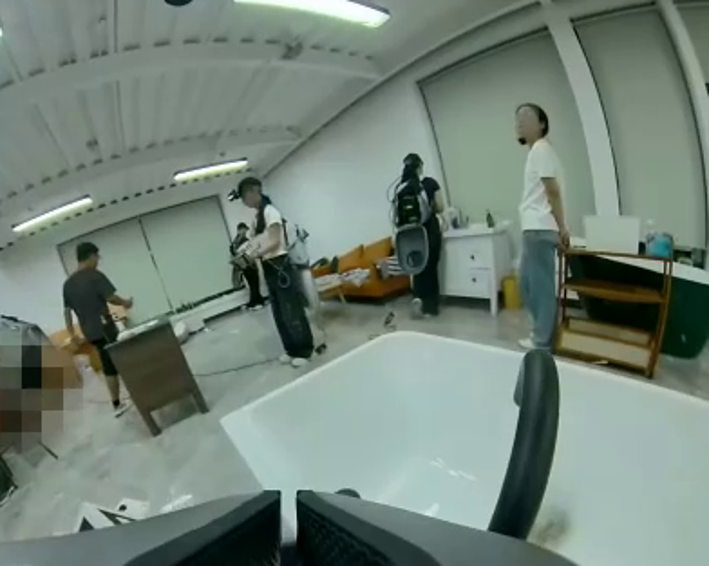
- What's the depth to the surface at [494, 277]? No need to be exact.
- The surface at [494, 277] sits about 248 centimeters away.
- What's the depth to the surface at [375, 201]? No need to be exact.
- The surface at [375, 201] sits about 388 centimeters away.
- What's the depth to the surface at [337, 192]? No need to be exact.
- The surface at [337, 192] sits about 431 centimeters away.
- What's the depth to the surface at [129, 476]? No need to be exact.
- The surface at [129, 476] sits about 98 centimeters away.
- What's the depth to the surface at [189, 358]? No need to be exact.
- The surface at [189, 358] sits about 287 centimeters away.
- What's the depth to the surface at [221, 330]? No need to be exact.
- The surface at [221, 330] sits about 388 centimeters away.
